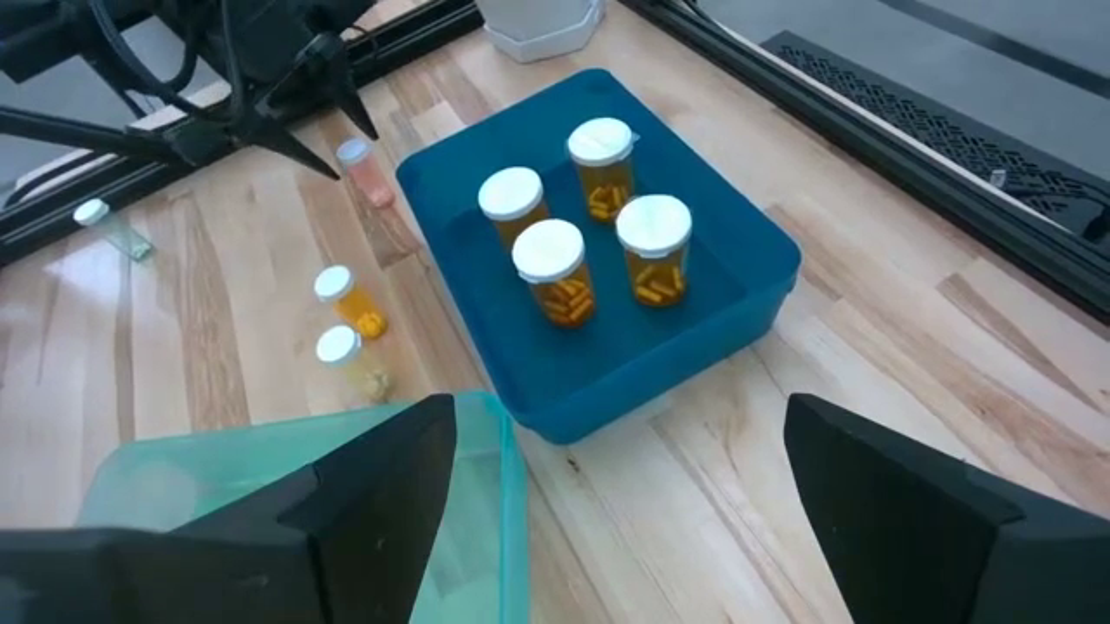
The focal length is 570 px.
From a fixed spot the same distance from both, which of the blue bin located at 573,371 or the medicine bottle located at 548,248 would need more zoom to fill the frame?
The medicine bottle.

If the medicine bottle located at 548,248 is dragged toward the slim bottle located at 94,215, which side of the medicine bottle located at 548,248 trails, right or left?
Right.

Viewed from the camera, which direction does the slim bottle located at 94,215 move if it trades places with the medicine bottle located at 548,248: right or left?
Right.

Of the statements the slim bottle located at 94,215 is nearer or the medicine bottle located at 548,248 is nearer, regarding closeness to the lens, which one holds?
The medicine bottle is nearer.

